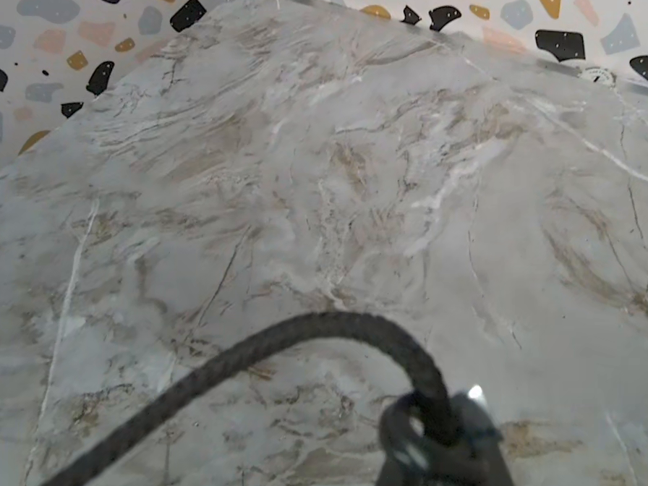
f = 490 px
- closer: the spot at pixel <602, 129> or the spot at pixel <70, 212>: The spot at pixel <602, 129>
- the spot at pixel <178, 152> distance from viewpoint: 555mm
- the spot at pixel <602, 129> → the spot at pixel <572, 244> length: 122mm
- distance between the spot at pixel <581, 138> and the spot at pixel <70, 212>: 495mm
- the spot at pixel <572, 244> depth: 346mm
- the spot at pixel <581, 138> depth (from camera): 393mm
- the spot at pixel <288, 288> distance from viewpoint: 414mm
